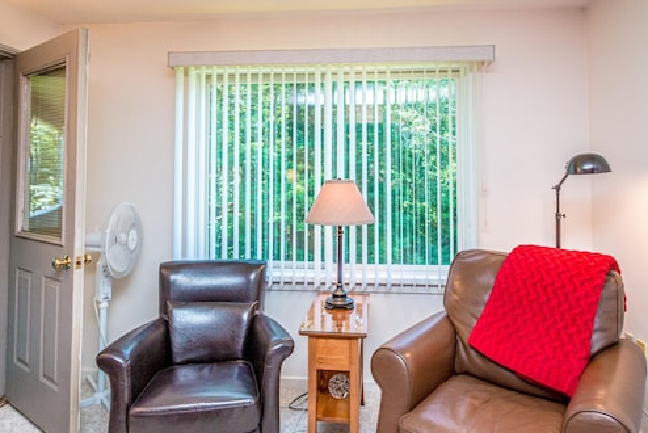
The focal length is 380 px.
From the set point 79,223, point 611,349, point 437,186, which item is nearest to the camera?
point 611,349

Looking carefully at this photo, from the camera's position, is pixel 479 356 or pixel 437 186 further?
pixel 437 186

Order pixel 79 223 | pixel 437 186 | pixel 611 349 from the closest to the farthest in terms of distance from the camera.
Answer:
pixel 611 349
pixel 79 223
pixel 437 186

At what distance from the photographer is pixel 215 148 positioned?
244cm

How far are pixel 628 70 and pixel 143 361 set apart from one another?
2767 millimetres

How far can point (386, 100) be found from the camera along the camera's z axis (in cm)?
238

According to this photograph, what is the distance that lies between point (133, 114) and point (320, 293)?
66.7 inches

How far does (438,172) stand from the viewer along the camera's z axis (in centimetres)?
235

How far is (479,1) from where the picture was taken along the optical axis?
2305 millimetres

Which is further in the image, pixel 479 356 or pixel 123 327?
pixel 123 327

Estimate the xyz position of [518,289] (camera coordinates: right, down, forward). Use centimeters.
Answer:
(84, 32, 166)

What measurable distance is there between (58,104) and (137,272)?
1.09 meters

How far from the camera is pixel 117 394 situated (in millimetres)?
1435

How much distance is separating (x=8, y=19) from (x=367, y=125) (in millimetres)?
2170

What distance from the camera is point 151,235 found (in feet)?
8.10

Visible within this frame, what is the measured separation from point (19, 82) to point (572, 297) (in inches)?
118

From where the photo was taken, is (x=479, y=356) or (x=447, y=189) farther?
(x=447, y=189)

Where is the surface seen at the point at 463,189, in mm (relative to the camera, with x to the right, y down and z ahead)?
(845, -159, 2353)

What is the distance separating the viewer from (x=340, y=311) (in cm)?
194

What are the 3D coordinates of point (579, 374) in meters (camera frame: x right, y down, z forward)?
(0.94, 0.59, 1.42)

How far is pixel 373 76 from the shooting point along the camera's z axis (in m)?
2.41

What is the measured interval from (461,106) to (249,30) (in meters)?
1.41

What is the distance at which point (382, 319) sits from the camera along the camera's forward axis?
243cm
